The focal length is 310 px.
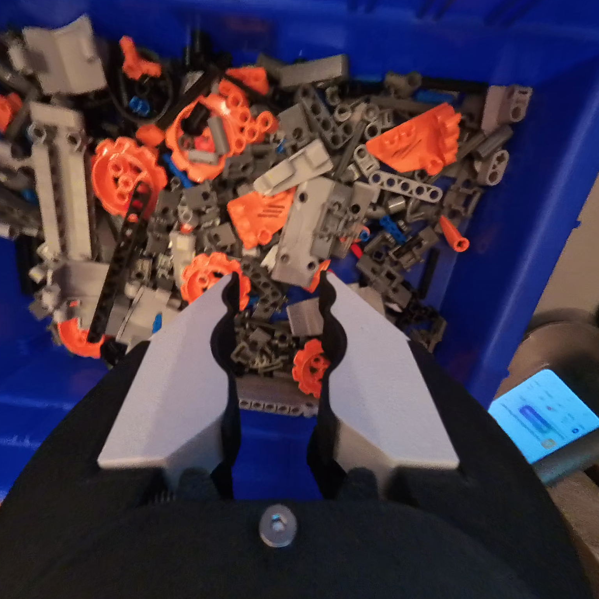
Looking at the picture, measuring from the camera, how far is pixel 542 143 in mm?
141

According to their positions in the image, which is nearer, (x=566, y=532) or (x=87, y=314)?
(x=566, y=532)

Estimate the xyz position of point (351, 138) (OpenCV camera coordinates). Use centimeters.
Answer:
(2.5, -7.8, 15.9)

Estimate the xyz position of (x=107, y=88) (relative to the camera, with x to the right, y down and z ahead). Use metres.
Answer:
(-0.092, -0.100, 0.146)

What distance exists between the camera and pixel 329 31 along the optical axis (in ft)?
0.406

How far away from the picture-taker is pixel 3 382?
0.181 m

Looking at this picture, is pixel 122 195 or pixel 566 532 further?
pixel 122 195

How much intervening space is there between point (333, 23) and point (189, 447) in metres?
0.147

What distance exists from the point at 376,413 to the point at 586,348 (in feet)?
0.626

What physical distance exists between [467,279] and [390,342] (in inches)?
4.29

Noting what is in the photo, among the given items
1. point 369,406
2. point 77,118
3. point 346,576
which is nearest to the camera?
point 346,576

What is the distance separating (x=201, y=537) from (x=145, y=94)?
17.7 centimetres

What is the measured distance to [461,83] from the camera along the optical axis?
150 mm

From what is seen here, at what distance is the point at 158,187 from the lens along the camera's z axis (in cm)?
16.3

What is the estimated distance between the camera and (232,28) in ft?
0.417

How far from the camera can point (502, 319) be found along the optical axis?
0.501 ft

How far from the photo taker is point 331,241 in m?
0.166

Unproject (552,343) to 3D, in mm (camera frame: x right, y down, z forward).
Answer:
(148, 27, 194)

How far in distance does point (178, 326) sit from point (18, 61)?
14.6cm

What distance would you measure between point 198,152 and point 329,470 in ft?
0.560

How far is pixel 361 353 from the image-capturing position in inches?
3.51

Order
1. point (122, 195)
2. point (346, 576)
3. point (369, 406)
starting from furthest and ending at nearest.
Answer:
point (122, 195), point (369, 406), point (346, 576)
